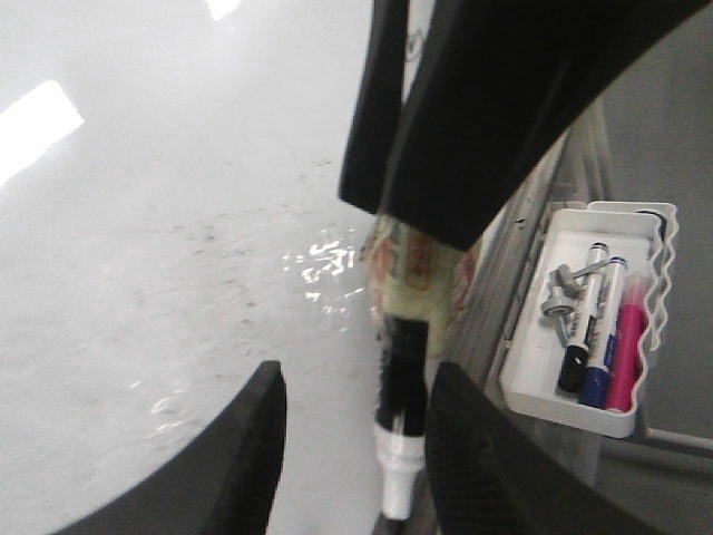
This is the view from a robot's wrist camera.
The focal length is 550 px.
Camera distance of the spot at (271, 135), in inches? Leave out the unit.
9.8
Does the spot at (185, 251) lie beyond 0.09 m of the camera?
yes
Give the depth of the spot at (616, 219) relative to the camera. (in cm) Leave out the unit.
49.0
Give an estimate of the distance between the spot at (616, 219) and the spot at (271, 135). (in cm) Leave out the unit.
36.2
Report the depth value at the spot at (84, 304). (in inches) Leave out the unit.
7.2
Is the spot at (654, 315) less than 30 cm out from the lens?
no
